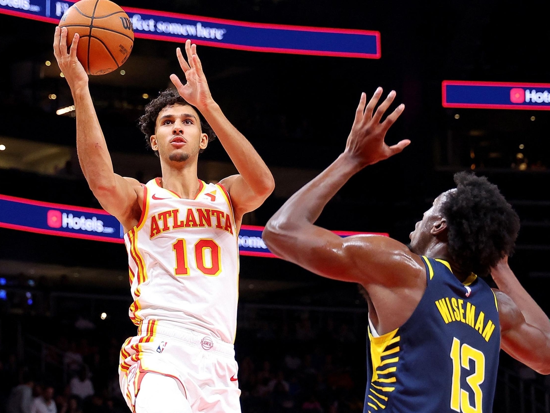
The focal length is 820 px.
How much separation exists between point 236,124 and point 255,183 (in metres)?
16.7

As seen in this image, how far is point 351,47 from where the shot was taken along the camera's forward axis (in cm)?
1808

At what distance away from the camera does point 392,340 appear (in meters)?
2.79

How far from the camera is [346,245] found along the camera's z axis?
2752 mm

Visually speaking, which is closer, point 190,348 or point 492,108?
point 190,348

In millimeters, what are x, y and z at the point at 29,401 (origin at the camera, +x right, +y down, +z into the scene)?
(-3328, 2642, 11213)

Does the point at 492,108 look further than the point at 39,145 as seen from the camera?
No

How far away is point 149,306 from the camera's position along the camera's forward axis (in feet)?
13.9

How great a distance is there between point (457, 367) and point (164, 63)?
2217 cm

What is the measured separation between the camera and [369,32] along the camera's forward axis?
59.4 feet

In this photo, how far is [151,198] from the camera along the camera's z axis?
4.45m

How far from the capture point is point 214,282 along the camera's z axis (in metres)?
4.27

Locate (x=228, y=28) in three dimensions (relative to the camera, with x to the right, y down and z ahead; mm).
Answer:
(-989, -3811, 17667)

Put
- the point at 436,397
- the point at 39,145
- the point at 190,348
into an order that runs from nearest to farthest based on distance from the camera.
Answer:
the point at 436,397, the point at 190,348, the point at 39,145

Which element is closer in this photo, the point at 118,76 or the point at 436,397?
the point at 436,397

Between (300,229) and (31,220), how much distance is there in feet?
42.7

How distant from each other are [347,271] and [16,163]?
2202 centimetres

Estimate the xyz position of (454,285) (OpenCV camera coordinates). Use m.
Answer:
(0.62, 0.27, 2.86)

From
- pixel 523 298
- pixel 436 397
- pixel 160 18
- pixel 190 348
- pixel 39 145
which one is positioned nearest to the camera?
pixel 436 397

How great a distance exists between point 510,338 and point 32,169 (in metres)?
22.4

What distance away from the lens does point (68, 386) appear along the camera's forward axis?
41.4ft

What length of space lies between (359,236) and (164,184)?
2054mm

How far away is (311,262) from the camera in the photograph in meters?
2.76
